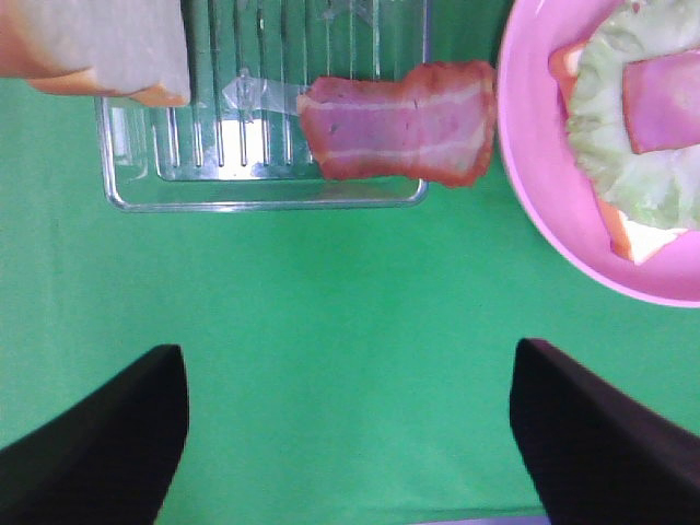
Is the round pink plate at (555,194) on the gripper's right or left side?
right

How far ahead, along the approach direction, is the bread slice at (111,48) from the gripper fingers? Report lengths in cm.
8.6

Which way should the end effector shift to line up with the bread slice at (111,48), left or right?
left

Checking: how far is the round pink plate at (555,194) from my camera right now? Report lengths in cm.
26.7

